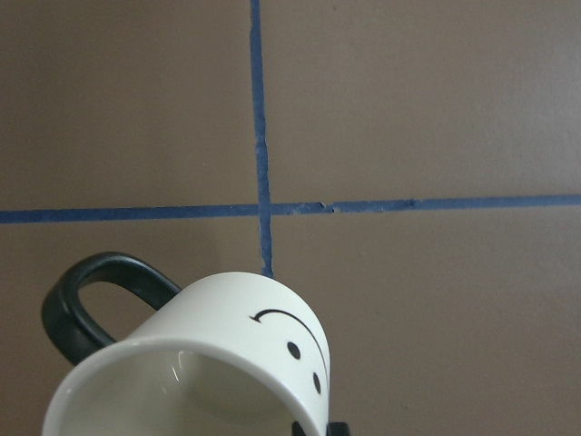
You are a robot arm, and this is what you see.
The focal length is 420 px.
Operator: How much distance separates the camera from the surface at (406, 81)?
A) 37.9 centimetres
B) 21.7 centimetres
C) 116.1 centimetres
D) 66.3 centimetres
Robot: A
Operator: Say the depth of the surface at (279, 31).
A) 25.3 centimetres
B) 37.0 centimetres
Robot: B
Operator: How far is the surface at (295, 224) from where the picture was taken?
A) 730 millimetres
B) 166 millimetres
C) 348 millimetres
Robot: C
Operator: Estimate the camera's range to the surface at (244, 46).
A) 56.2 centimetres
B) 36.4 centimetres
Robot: B
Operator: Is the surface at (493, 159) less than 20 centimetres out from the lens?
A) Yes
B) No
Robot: B
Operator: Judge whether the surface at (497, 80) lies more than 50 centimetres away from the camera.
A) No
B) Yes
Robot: A
